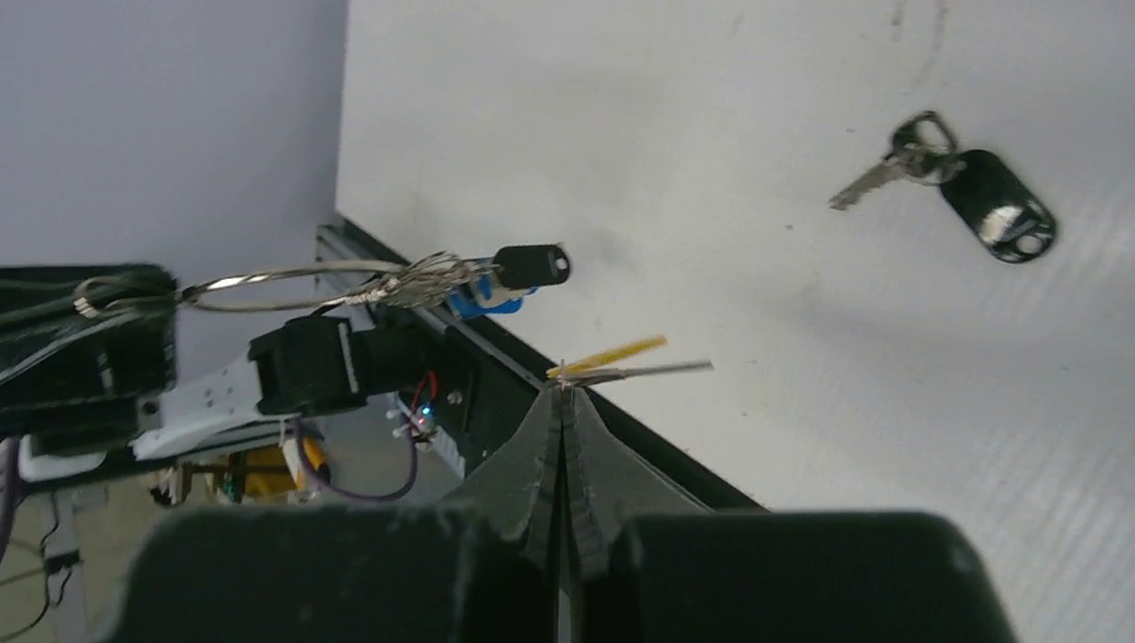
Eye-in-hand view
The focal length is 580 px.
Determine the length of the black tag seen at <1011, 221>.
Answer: Approx. 4.2 cm.
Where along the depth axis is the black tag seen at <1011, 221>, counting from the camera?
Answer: Approx. 21.2 cm.
